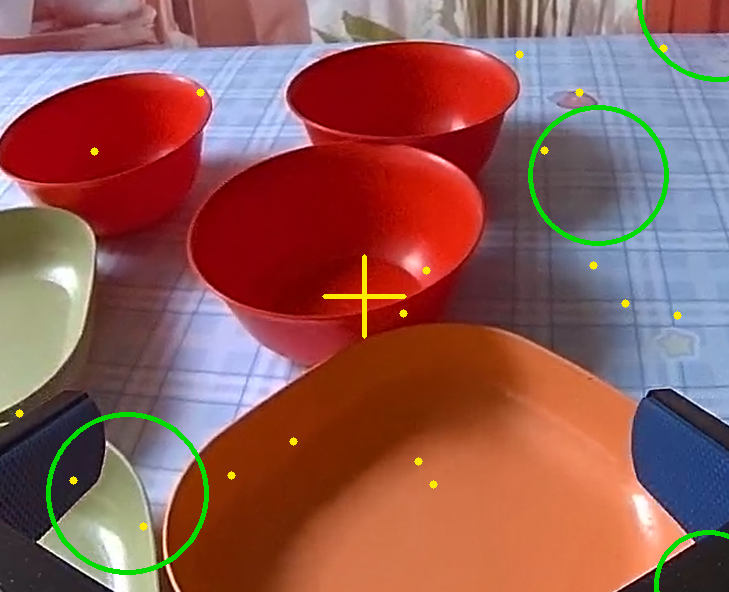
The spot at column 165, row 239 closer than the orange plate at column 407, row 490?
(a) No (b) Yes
(a) No
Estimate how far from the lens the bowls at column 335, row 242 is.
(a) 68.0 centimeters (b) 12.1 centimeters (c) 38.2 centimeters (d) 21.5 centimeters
(c) 38.2 centimeters
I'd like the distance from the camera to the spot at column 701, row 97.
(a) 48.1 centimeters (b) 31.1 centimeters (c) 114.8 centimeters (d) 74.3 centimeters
(a) 48.1 centimeters
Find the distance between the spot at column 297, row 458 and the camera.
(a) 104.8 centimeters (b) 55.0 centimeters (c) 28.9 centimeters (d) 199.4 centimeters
(c) 28.9 centimeters
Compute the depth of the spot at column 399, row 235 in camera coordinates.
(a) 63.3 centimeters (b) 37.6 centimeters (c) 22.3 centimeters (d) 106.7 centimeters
(b) 37.6 centimeters
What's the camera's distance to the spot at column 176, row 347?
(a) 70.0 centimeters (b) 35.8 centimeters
(b) 35.8 centimeters
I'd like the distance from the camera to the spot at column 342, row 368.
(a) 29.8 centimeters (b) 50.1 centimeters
(a) 29.8 centimeters
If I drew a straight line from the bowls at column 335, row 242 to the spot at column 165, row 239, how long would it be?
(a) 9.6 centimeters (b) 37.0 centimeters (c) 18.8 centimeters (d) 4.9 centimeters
(a) 9.6 centimeters
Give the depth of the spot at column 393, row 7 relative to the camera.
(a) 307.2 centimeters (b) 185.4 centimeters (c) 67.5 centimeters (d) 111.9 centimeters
(c) 67.5 centimeters
